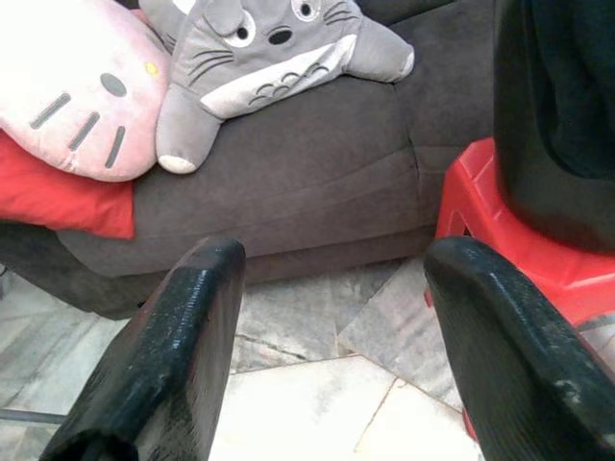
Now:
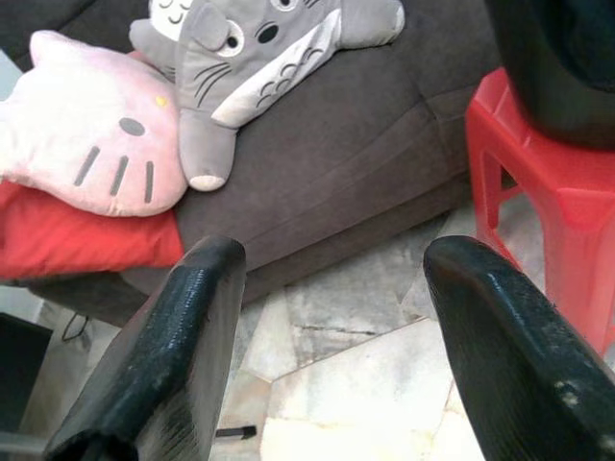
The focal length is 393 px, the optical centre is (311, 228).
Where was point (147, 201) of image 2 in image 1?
[108, 165]
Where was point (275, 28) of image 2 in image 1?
[288, 33]
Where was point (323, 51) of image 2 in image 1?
[329, 70]
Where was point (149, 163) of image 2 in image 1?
[121, 128]
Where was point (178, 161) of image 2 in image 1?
[152, 135]
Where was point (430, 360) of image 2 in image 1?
[352, 397]
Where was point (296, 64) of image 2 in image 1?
[299, 75]
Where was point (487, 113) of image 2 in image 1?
[467, 177]
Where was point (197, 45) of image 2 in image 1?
[206, 25]
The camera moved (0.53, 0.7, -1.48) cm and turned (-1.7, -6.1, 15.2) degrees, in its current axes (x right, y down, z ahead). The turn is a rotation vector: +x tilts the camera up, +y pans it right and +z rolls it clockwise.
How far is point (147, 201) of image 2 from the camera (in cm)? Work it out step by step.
Same point in image 1: (108, 165)
Lens distortion: small
With the camera's turn undone = (108, 165) rotated by (1.7, 6.1, -15.2) degrees = (147, 204)
Shift in y = 204 − 201 = 3 px, too small to triangulate
Depth by eye ≈ 63.1 cm
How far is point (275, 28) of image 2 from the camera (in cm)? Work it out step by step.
Same point in image 1: (288, 33)
Lens distortion: small
With the camera's turn undone = (288, 33) rotated by (1.7, 6.1, -15.2) degrees = (277, 27)
Shift in x = 277 − 275 = 2 px, too small to triangulate
Depth by eye ≈ 63.4 cm
